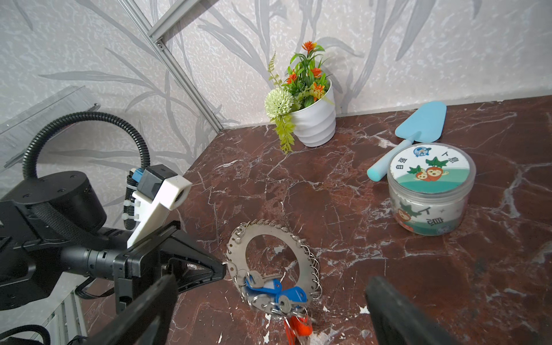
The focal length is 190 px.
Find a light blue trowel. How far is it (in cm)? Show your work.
Pixel: (420, 128)
Opposite edges: (367, 174), (446, 108)
Apparent size = √((446 − 367)² + (174 − 108)²) = 103 px
Actual size ≈ 19.1 cm
Distance from the camera = focal length × actual size ÷ apparent size = 190 × 19.1 ÷ 103 = 35.2 cm
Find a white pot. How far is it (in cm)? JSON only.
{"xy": [313, 120], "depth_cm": 42.7}
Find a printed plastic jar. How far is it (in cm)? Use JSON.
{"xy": [432, 170], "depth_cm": 23.1}
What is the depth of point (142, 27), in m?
0.679
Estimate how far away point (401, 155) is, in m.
0.263
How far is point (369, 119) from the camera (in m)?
0.467
